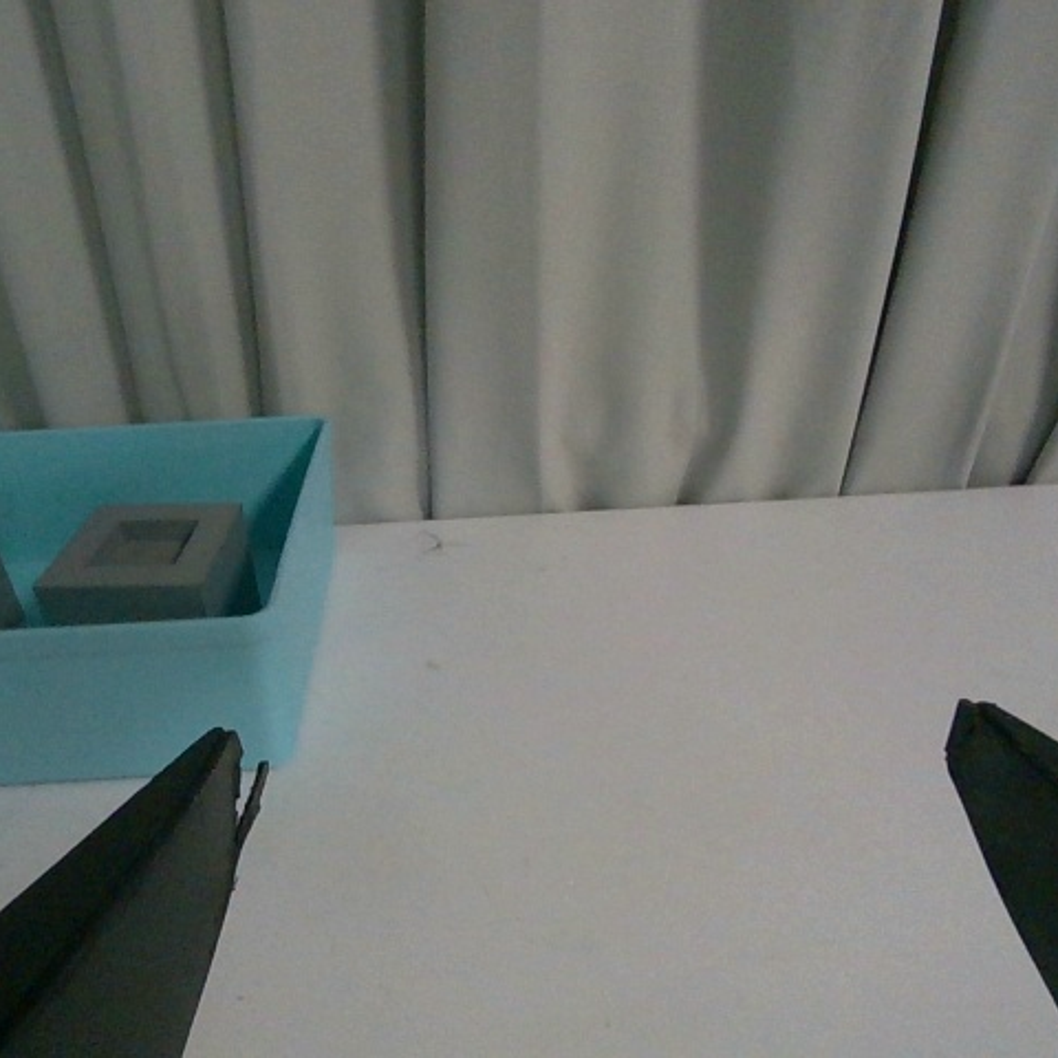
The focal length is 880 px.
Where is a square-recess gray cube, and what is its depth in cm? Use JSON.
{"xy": [168, 560], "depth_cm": 49.0}
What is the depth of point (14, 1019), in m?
0.061
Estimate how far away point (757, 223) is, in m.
0.571
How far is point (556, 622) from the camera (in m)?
0.568
